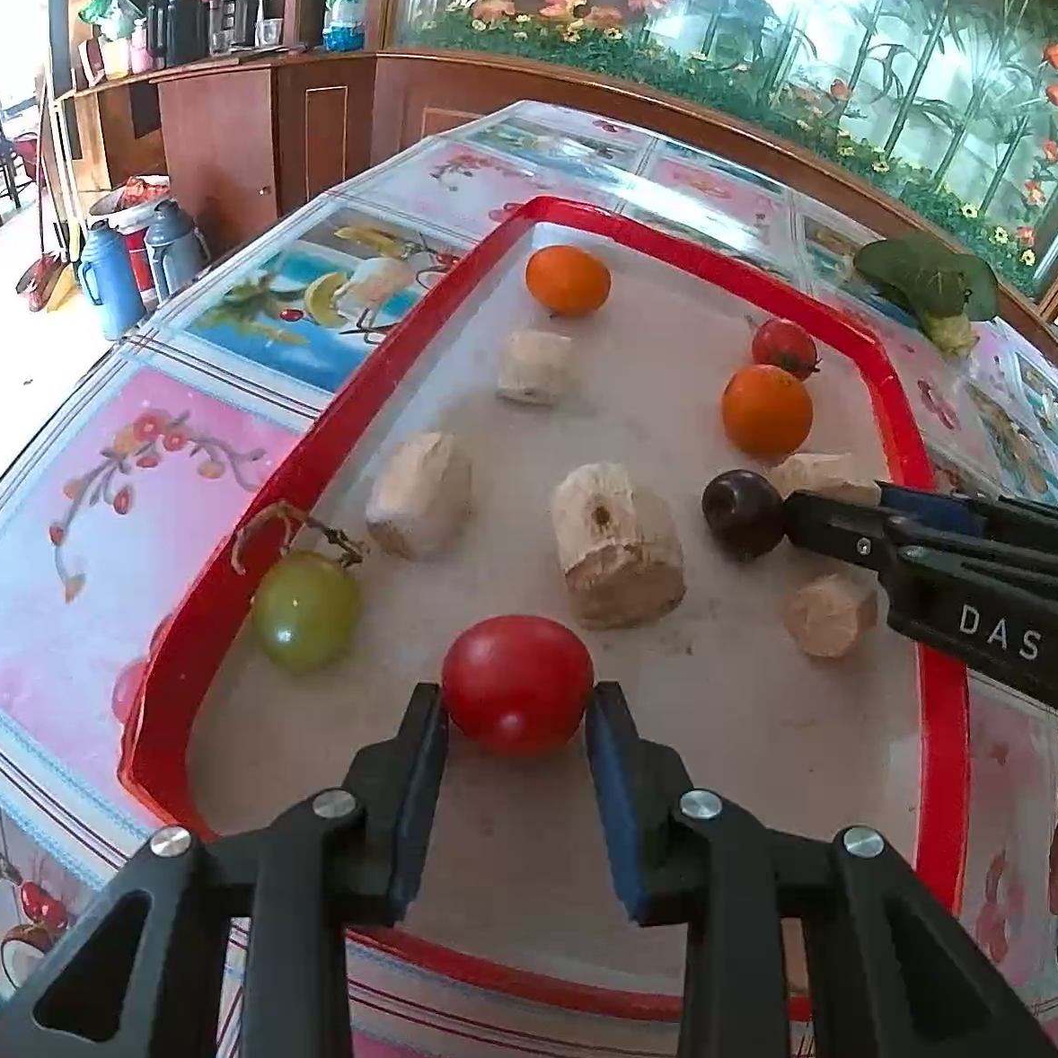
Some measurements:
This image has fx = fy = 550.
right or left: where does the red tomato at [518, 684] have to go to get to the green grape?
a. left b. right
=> a
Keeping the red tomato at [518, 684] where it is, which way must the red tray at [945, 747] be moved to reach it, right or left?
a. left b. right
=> a
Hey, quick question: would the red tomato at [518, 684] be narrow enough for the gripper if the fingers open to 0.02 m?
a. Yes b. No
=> b
